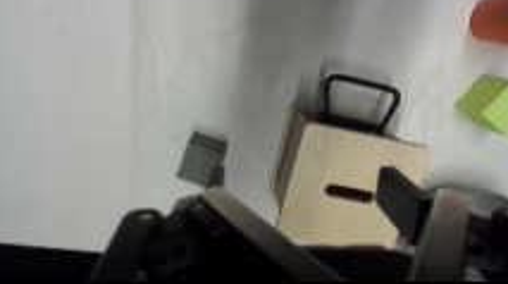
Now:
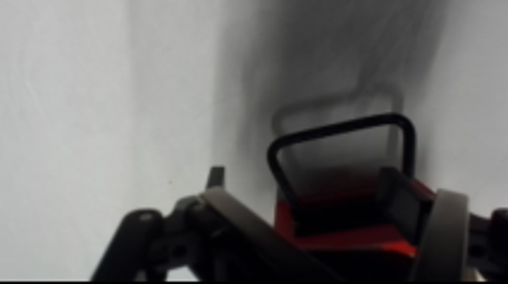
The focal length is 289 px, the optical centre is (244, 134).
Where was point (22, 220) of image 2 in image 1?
[106, 36]
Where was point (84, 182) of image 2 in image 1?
[157, 4]
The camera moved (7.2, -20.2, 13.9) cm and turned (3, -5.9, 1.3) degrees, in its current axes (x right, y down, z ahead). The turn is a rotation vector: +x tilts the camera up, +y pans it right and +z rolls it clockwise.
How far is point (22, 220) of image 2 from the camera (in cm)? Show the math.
In image 1: (106, 36)
Lens distortion: small
Without the rotation = (106, 36) rotated by (-3, 5.9, -1.3) degrees = (141, 59)
Disparity in y = 59 − 220 = -161 px
Pixels from centre = 59 − 134 = -75 px
Depth = (focal length × move down − pixels from centre × move ahead) / disparity = (289 × (-20.2) − (-75) × 13.9) / (-161) = (-5837.8 − (-1042.5)) / (-161) = -4795.3 / (-161) = 29.8 cm
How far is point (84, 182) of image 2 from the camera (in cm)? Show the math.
In image 1: (157, 4)
Lens distortion: small
Without the rotation = (157, 4) rotated by (-3, 5.9, -1.3) degrees = (187, 26)
Disparity in y = 26 − 182 = -156 px
Pixels from centre = 26 − 134 = -108 px
Depth = (focal length × move down − pixels from centre × move ahead) / disparity = (289 × (-20.2) − (-108) × 13.9) / (-156) = (-5837.8 − (-1501.2)) / (-156) = -4336.6 / (-156) = 27.8 cm
